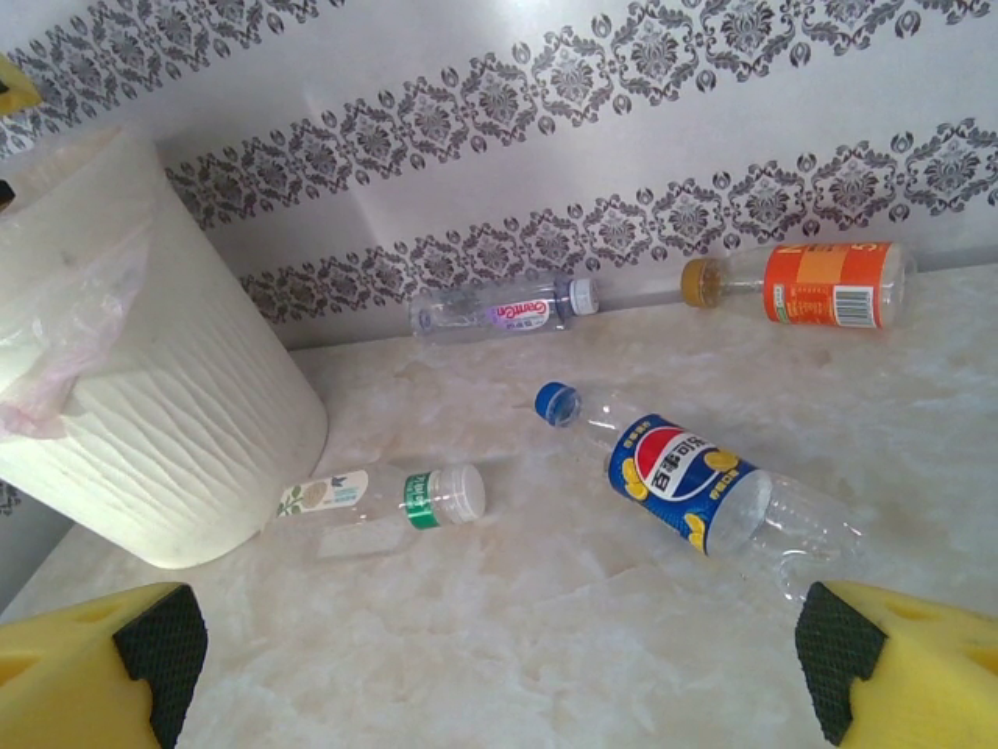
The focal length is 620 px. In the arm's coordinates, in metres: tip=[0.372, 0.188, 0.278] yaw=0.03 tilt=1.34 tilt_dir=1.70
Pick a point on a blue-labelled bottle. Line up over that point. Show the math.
Blue-labelled bottle: pixel (686, 476)
Spot straight below the gripper: below the picture
Error right in the picture ≈ 0.030 m
Error up in the picture ≈ 0.179 m
Picture right, in the arm's axes = (cos(yaw), sin(yaw)) = (cos(0.03), sin(0.03)) = (1.000, 0.030)
Picture up, in the arm's axes = (-sin(yaw), cos(yaw)) = (-0.030, 1.000)
Move = error right * picture right + error up * picture up = 0.030 * (1.000, 0.030) + 0.179 * (-0.030, 1.000) = (0.025, 0.180) m
Goal = tip + move = (0.372, 0.188) + (0.025, 0.180) = (0.397, 0.368) m
Distance to move = sqrt(0.025^2 + 0.180^2) = 0.182 m
Lined up before moving (within 0.02 m)? 0.182 >= 0.02, so no
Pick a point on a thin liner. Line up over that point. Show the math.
Thin liner: pixel (70, 334)
Spot straight below the gripper: below the picture
Error right in the picture ≈ -0.291 m
Error up in the picture ≈ 0.255 m
Picture right, in the arm's axes = (cos(yaw), sin(yaw)) = (cos(0.03), sin(0.03)) = (1.000, 0.030)
Picture up, in the arm's axes = (-sin(yaw), cos(yaw)) = (-0.030, 1.000)
Move = error right * picture right + error up * picture up = -0.291 * (1.000, 0.030) + 0.255 * (-0.030, 1.000) = (-0.299, 0.246) m
Goal = tip + move = (0.372, 0.188) + (-0.299, 0.246) = (0.073, 0.434) m
Distance to move = sqrt((-0.299)^2 + 0.246^2) = 0.387 m
Lined up before moving (within 0.02 m)? 0.387 >= 0.02, so no
